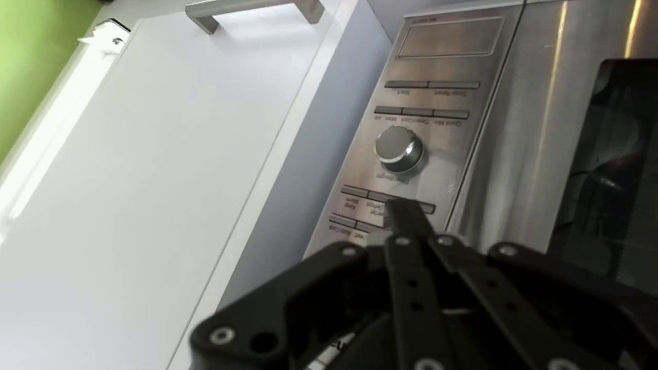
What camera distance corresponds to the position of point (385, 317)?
0.296 ft

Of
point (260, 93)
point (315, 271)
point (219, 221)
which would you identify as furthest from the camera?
point (260, 93)

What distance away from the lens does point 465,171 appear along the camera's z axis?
8.64 inches

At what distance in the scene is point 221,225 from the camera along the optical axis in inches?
11.76

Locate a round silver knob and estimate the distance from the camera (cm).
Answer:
(398,147), 23.1 cm

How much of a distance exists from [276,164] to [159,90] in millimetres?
246

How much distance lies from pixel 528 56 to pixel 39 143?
34.36 inches

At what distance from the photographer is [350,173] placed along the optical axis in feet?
0.85

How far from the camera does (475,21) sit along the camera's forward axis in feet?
0.84

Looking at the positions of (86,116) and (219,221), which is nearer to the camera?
(219,221)

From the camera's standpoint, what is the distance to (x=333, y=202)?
258mm

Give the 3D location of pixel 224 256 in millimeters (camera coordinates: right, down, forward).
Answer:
(-80, 53, 283)

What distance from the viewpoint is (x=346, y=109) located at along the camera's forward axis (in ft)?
1.08

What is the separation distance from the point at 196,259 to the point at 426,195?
7.35 inches

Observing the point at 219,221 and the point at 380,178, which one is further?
the point at 219,221

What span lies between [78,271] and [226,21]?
0.31 metres

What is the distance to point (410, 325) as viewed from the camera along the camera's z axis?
0.08 m

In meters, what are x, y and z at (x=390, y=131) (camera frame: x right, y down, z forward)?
(0.037, -0.035, 0.238)
